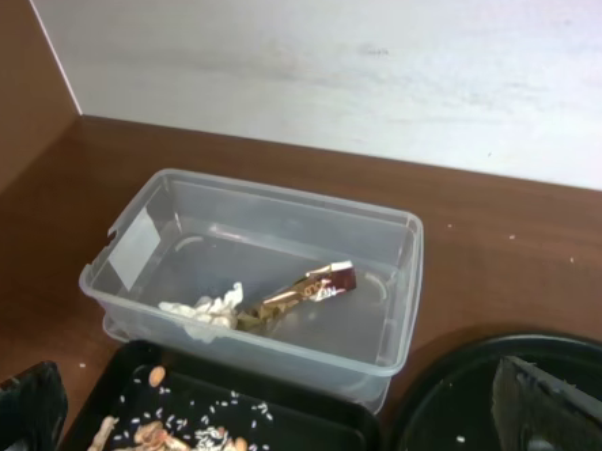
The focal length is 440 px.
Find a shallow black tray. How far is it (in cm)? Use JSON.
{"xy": [318, 435], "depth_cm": 41.8}
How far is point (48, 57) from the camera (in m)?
0.721
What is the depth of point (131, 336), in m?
0.480
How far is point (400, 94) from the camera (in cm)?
60.6
